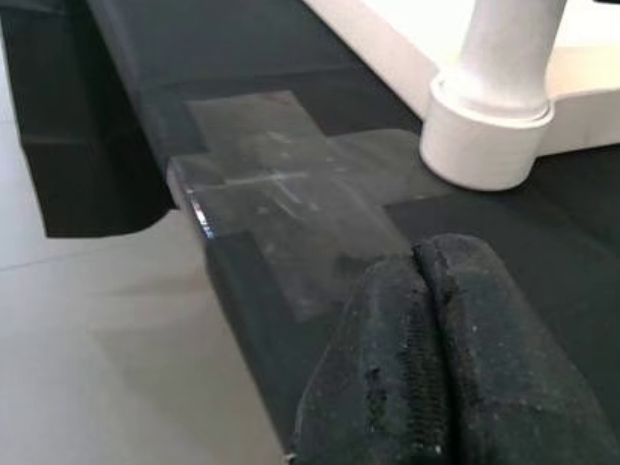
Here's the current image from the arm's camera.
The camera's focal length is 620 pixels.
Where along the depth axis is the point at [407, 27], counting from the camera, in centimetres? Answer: 32 centimetres
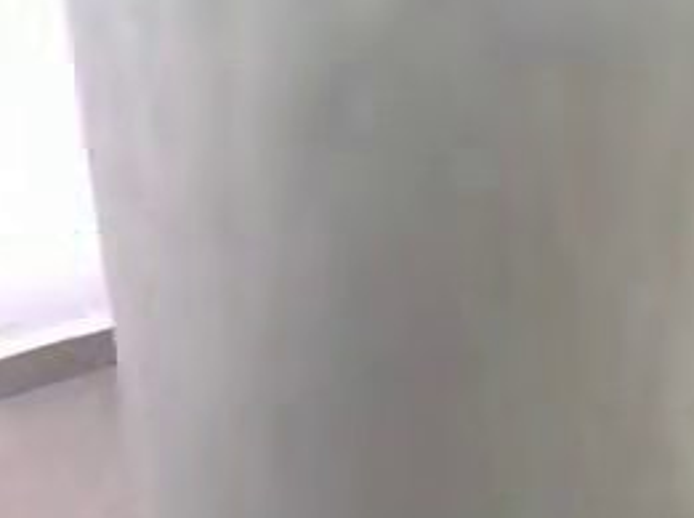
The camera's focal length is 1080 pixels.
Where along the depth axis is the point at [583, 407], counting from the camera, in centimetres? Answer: 6 centimetres
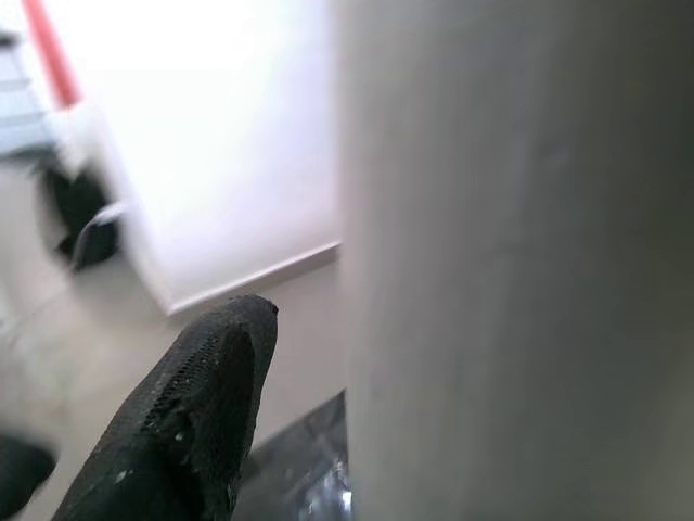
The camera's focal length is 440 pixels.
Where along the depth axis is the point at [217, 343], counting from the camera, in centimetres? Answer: 8 centimetres
